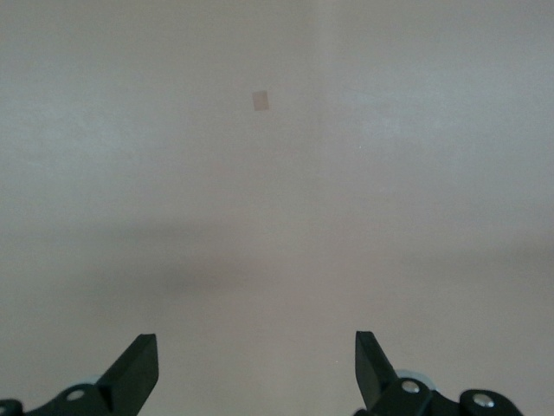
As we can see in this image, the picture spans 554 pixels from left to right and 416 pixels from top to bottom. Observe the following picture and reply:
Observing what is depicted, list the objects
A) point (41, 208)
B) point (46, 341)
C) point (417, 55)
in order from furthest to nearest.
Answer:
point (46, 341) → point (41, 208) → point (417, 55)

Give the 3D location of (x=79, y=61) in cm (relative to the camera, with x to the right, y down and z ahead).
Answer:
(-31.9, -23.9, 52.9)

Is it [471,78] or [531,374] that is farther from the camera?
[531,374]

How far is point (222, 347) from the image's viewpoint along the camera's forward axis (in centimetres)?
60.2

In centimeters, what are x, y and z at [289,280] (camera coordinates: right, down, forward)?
(1.7, 11.9, 58.1)

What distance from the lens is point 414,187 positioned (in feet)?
1.817

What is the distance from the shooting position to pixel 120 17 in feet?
1.700

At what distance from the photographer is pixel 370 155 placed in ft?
1.794

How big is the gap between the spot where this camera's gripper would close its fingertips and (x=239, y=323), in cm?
45.5

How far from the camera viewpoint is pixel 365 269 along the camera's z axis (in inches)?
22.69

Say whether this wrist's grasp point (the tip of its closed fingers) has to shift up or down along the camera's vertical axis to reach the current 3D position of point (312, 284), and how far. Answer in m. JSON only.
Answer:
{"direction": "down", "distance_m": 0.064}

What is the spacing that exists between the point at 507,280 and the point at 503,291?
0.070ft

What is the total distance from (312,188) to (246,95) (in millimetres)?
183

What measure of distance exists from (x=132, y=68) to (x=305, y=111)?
284 mm

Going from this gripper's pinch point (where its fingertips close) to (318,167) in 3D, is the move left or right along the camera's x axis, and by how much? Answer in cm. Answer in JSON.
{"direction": "right", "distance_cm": 7.3}

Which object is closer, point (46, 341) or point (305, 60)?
point (305, 60)

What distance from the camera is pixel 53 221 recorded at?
569 mm

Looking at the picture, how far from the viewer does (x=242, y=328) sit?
23.46 inches

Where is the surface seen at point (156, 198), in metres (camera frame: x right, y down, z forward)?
(-0.207, -0.022, 0.562)

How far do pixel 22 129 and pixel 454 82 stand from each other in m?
0.701

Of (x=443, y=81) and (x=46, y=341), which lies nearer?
(x=443, y=81)

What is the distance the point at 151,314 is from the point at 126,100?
1.197 ft

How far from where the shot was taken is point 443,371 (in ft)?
1.983

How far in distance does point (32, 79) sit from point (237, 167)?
1.169 ft

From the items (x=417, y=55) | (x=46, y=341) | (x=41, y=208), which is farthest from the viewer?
(x=46, y=341)

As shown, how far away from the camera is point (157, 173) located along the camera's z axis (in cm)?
55.5

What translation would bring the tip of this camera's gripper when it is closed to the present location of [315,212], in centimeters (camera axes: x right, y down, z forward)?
(7.0, -6.1, 39.8)
